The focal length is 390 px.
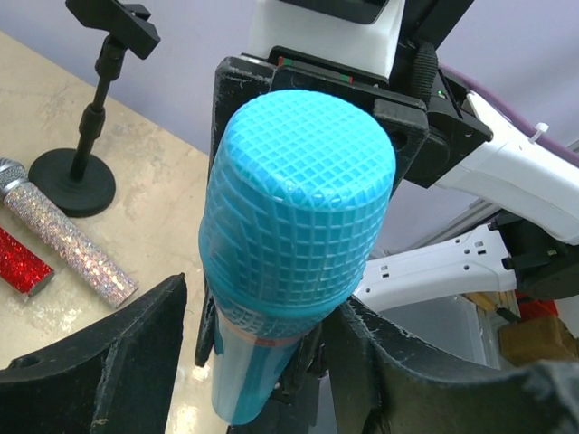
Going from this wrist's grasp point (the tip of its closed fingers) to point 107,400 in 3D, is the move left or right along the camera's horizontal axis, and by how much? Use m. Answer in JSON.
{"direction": "left", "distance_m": 0.022}

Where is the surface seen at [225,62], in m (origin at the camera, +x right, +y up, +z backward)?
(-0.024, 0.058, -0.146)

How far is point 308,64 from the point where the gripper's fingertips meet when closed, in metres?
0.090

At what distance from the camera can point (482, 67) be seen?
21.81 inches

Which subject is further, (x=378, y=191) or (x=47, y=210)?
(x=47, y=210)

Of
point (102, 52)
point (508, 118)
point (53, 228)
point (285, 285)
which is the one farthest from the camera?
point (53, 228)

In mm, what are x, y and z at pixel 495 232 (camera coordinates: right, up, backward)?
(222, -17, -427)

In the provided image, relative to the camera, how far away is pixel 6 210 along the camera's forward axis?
0.459 m

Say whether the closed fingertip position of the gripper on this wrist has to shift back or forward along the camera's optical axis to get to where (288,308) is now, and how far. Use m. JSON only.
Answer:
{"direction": "back", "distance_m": 0.055}

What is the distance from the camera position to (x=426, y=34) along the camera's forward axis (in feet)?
0.698

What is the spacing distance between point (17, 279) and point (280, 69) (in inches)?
15.97

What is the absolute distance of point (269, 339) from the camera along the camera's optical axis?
11.2 cm

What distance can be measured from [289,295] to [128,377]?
0.133 feet

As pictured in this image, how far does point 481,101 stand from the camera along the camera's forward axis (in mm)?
290

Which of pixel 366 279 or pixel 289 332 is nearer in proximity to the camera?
pixel 289 332

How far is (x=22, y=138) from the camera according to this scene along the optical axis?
20.55 inches

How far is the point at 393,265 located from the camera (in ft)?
1.533

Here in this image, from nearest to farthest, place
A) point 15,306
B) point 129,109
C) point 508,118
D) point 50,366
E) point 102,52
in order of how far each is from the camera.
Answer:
point 50,366, point 508,118, point 102,52, point 15,306, point 129,109

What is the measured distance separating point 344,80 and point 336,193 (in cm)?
9.4

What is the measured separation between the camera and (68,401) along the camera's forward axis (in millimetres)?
59

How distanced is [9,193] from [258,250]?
48.0 cm

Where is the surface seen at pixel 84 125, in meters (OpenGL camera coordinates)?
(-0.238, 0.106, -0.440)

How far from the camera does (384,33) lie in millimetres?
150

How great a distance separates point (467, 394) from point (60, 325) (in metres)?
0.487

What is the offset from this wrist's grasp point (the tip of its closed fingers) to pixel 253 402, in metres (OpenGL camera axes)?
(-0.002, -0.059, -0.027)

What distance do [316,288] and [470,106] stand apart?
239mm

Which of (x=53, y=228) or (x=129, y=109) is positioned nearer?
(x=53, y=228)
